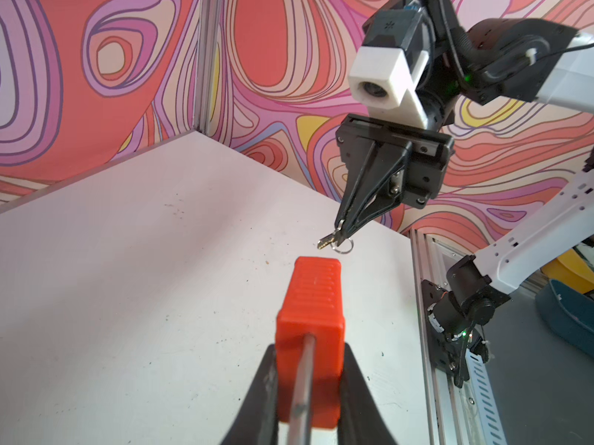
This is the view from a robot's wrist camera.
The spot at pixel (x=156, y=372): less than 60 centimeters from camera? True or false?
True
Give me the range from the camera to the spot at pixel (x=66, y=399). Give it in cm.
About 27.1 centimeters
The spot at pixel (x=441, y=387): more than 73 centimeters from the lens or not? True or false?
False
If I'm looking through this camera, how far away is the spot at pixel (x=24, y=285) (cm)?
About 33.4 centimeters
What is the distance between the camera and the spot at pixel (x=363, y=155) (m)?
About 0.216 meters
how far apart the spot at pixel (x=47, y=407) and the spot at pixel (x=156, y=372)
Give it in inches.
About 3.7 inches
